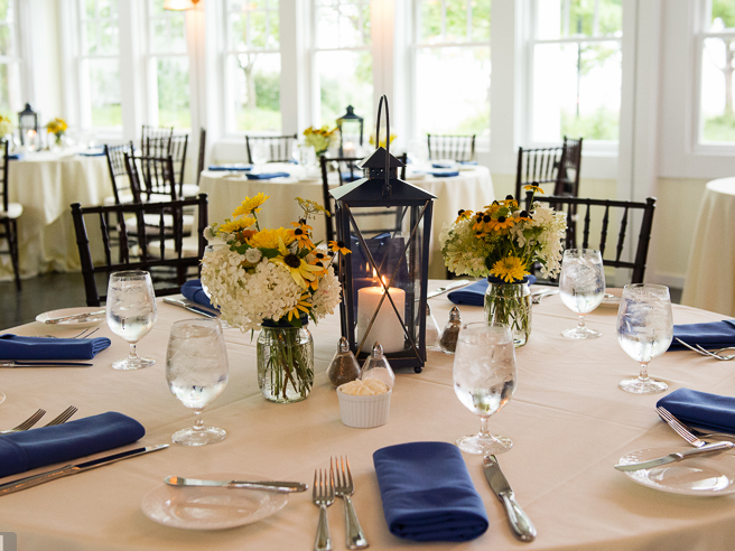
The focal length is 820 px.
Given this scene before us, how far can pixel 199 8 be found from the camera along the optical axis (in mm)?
7641

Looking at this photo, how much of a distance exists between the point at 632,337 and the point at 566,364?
23 centimetres

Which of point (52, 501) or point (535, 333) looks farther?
point (535, 333)

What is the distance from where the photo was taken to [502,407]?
121 centimetres

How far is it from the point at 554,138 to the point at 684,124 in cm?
106

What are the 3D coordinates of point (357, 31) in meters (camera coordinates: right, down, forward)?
(-0.08, -2.14, 7.14)

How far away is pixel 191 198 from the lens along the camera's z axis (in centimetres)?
259

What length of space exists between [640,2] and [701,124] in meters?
0.95

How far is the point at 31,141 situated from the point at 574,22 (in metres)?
4.44

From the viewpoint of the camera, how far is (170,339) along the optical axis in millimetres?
1162

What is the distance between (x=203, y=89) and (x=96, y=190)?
1.80 m

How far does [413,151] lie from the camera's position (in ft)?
17.4

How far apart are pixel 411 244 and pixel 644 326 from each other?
428 mm

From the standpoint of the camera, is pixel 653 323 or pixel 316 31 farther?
pixel 316 31

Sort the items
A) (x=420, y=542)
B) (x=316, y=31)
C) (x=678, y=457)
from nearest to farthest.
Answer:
(x=420, y=542)
(x=678, y=457)
(x=316, y=31)

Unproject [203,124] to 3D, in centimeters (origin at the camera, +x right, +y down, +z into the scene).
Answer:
(-157, -144, 781)

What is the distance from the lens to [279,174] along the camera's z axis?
5.02m

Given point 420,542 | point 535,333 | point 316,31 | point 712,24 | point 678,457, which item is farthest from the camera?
point 316,31

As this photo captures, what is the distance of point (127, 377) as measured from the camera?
153 cm

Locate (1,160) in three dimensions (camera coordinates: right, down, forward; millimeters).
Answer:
(-2788, -876, 6264)

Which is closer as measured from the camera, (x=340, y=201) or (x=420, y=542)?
(x=420, y=542)

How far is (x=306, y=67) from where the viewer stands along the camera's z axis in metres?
7.38

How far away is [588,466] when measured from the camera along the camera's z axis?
1128 mm
